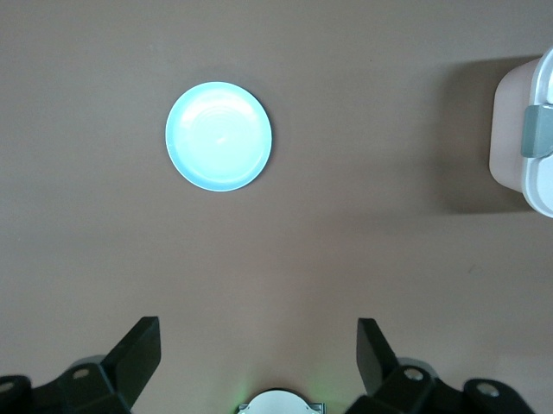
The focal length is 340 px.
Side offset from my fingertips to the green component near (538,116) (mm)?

right 329 millimeters

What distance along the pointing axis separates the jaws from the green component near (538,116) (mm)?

259 millimeters

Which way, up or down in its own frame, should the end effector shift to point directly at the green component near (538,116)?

up

